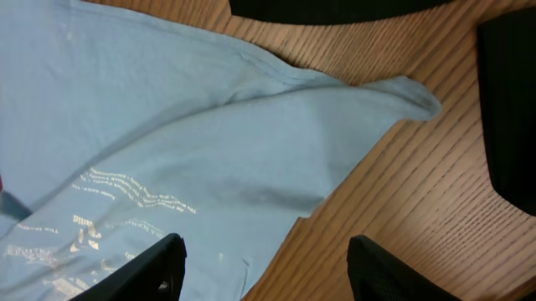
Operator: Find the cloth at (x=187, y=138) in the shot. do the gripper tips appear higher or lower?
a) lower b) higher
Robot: a)
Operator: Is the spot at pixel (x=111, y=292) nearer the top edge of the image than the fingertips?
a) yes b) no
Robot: b)
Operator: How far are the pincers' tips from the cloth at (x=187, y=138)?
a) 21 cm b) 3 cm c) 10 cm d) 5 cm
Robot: a)
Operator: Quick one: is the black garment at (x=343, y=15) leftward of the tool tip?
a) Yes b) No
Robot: b)
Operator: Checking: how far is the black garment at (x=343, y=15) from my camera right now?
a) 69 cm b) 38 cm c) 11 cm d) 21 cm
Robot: d)
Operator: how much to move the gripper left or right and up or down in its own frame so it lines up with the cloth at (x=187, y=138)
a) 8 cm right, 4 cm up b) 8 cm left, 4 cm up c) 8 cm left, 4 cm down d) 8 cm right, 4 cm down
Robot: c)
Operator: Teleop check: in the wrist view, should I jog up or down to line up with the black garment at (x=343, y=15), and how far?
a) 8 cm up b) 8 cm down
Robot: a)
